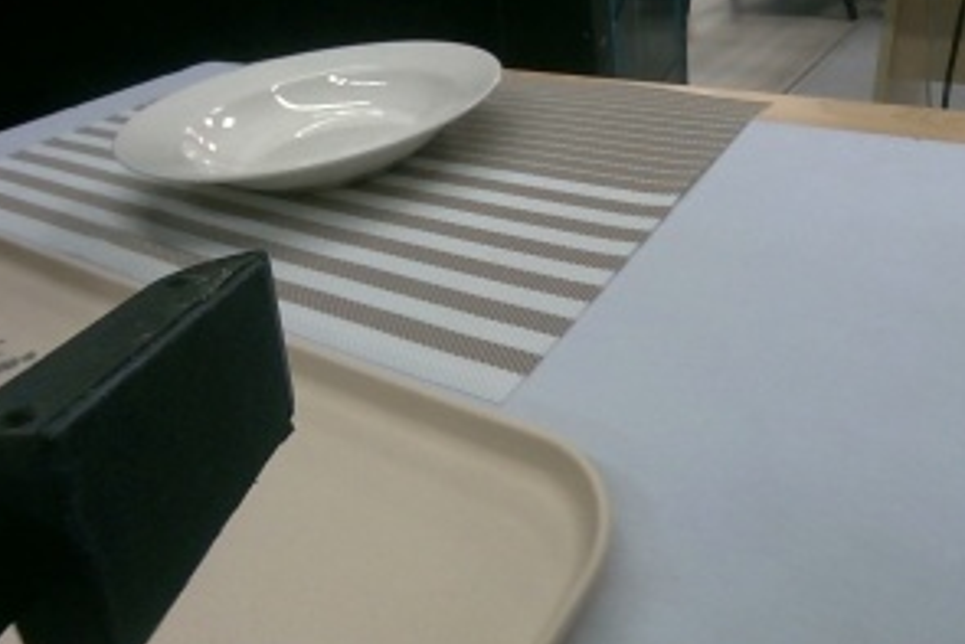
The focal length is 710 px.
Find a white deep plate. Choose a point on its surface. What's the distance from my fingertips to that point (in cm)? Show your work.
Where the fingertips would meet: pixel (643, 328), depth ≈ 11.2 cm
White deep plate: pixel (302, 119), depth ≈ 45.5 cm
Ahead = object depth − fingertip depth = 45.5 − 11.2 = 34.3 cm
Right of the fingertips ≈ -19.2 cm
Down from the fingertips ≈ -11.4 cm
Total distance = √(ahead² + right² + down²) = √(34.3² + (-19.2)² + (-11.4)²) = 40.9 cm
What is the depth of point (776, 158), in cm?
36.4
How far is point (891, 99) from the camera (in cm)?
151.3
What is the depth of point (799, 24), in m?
3.111
